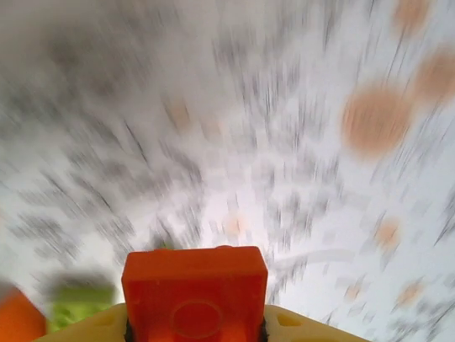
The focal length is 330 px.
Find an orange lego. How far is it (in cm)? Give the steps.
Pixel: (196, 301)
Edge pixels: (130, 325), (261, 325)
Span in pixels = 261 - 130 = 131 px
Actual span ≈ 3.0 cm
Distance from the camera = focal length · actual span / span in pixels = 330 · 3.0 / 131 = 7.6 cm
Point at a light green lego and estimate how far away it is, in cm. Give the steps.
Pixel: (76, 303)
Edge pixels: (52, 312), (112, 286)
Span in pixels = √((112 - 52)² + (312 - 286)²) = 65 px
Actual span ≈ 3.3 cm
Distance from the camera = focal length · actual span / span in pixels = 330 · 3.3 / 65 = 16.8 cm
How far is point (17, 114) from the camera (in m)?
0.155
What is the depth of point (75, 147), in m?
0.162
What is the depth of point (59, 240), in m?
0.173
